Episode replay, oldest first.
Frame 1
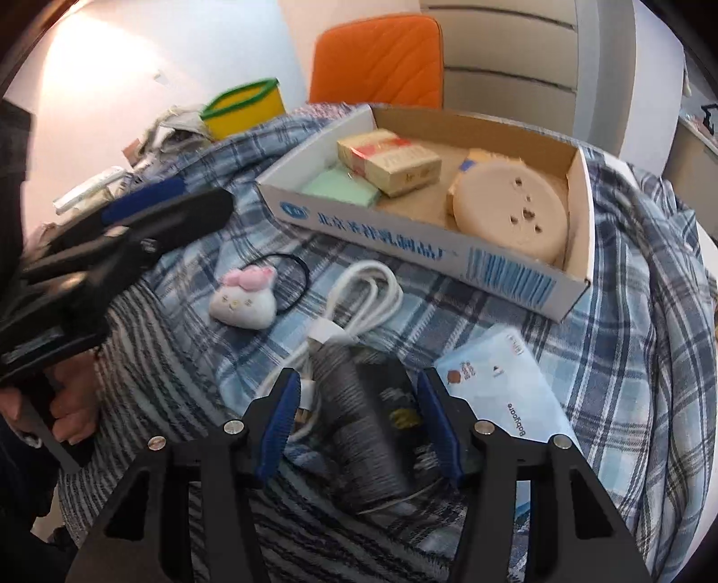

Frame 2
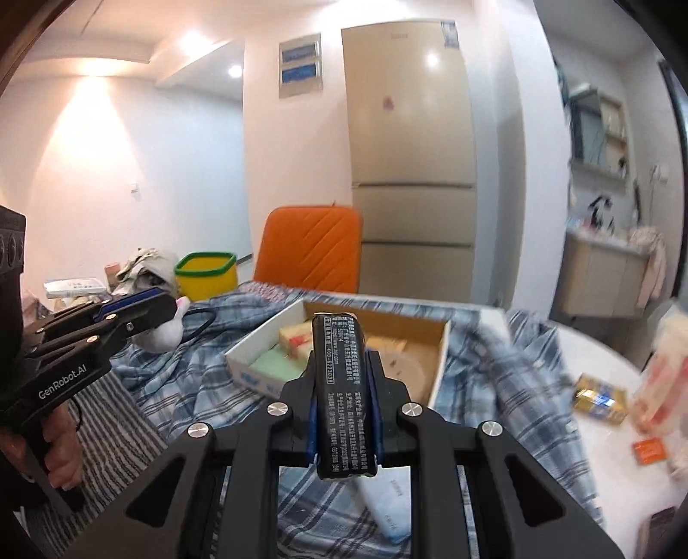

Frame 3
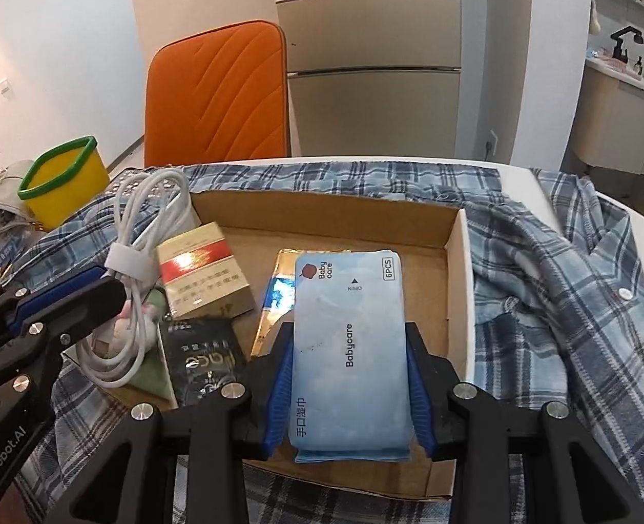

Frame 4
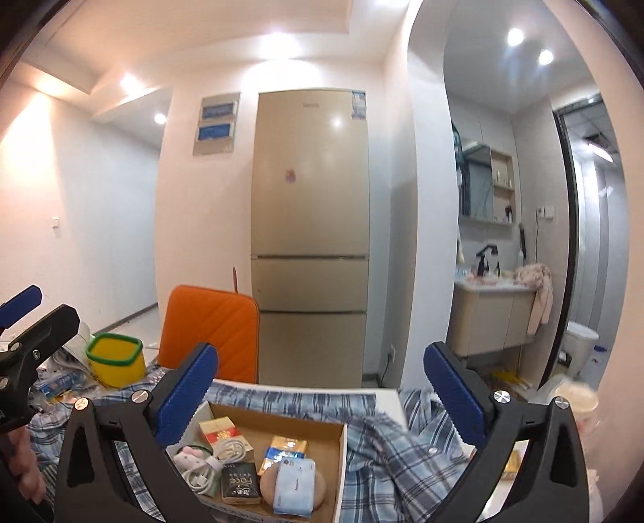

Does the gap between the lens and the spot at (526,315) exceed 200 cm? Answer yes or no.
No.
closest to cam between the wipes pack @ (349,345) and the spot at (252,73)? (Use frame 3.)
The wipes pack @ (349,345).
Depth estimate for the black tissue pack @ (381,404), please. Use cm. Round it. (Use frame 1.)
10 cm.
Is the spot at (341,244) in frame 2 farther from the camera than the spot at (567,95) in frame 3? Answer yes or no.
No.
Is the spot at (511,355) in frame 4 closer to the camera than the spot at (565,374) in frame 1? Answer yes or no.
No.
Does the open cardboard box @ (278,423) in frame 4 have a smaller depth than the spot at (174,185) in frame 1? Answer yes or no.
No.
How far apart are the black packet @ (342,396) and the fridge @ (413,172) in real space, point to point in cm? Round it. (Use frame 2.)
104 cm.
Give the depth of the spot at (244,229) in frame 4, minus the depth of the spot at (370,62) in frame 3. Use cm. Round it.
78 cm.
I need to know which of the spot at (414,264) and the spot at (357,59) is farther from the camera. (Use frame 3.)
The spot at (357,59).
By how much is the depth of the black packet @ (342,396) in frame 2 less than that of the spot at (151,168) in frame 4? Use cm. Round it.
255 cm.
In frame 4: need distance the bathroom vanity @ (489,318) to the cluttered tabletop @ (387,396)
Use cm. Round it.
111 cm.
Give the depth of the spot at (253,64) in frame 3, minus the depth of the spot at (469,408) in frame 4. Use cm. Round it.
31 cm.
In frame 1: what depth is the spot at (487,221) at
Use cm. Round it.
15 cm.
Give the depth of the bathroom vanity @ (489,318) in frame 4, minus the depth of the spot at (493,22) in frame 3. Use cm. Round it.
32 cm.
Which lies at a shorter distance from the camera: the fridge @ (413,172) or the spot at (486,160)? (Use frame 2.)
The fridge @ (413,172).
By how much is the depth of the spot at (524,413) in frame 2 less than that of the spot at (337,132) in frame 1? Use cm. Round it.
6 cm.
